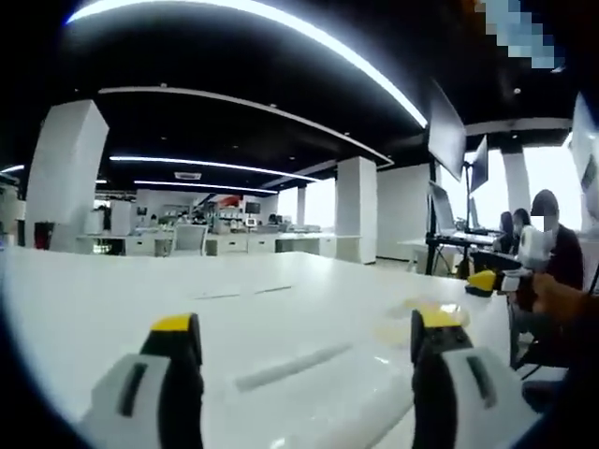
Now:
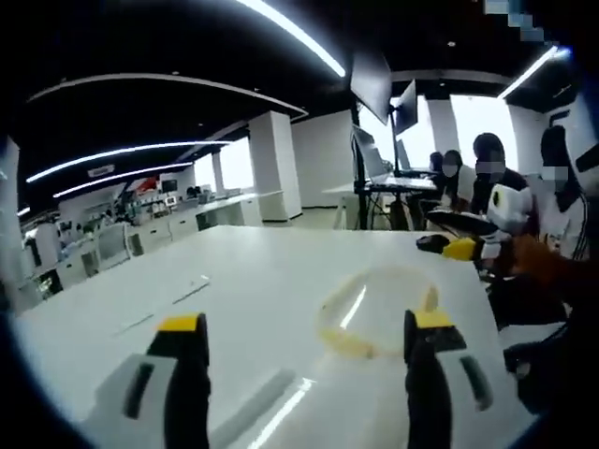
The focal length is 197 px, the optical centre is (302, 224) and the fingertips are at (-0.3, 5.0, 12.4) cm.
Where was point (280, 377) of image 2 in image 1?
[333, 350]
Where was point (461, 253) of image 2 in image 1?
[485, 283]
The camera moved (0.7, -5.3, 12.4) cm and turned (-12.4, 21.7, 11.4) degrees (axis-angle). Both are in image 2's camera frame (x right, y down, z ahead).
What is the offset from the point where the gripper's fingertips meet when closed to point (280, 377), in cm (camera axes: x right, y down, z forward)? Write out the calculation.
Same point in image 1: (333, 350)
Lens distortion: too large to triangulate
Estimated depth ≈ 17.6 cm
Right of the camera ≈ -2.6 cm
Down from the camera ≈ 17.7 cm
From the fingertips = (right, down, depth) - fingertips = (-2.6, 17.7, 17.6) - (-0.3, 5.0, 12.4) = (-2.3, 12.7, 5.2) cm
Is that point where the fingertips would close? no
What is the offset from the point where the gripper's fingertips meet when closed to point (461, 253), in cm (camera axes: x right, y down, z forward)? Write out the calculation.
Same point in image 1: (485, 283)
Lens distortion: too large to triangulate
Estimated depth ≈ 18.4 cm
Right of the camera ≈ 19.9 cm
Down from the camera ≈ 3.7 cm
From the fingertips = (right, down, depth) - fingertips = (19.9, 3.7, 18.4) - (-0.3, 5.0, 12.4) = (20.2, -1.3, 6.0) cm
Is that point where the fingertips would close? no
